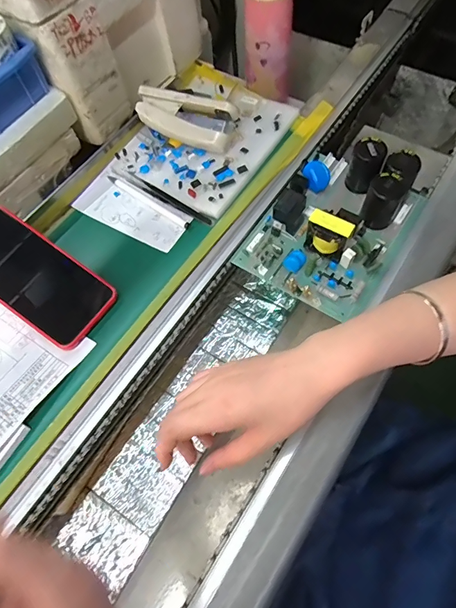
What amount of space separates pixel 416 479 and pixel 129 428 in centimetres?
31.4

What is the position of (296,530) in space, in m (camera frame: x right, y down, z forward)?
(0.054, 0.178, 0.310)

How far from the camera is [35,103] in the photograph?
482 mm

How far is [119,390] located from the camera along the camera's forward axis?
0.365 meters

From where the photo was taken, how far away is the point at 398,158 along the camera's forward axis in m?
0.405

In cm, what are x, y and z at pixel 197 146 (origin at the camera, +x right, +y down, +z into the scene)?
(-3.6, -18.4, 46.3)

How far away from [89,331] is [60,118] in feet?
0.980

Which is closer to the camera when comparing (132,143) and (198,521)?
(198,521)

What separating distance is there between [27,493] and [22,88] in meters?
0.435

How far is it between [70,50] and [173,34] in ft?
0.576

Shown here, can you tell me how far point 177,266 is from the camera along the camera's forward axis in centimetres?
41.6

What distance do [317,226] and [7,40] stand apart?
0.390 meters

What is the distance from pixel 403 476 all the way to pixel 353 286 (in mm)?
216

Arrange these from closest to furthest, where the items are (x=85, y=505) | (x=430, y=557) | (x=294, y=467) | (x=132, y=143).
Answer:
(x=294, y=467) < (x=430, y=557) < (x=85, y=505) < (x=132, y=143)

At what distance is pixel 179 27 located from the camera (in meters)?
0.569

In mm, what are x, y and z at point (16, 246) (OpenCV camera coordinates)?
(-215, -58, 402)

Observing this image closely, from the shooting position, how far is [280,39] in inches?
21.18

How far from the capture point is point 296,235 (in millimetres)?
429

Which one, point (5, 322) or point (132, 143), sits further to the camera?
point (132, 143)

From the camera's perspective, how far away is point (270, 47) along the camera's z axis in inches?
21.48

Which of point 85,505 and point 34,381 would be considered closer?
point 34,381

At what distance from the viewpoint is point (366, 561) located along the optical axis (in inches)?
15.66

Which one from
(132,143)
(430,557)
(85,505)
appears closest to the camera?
(430,557)
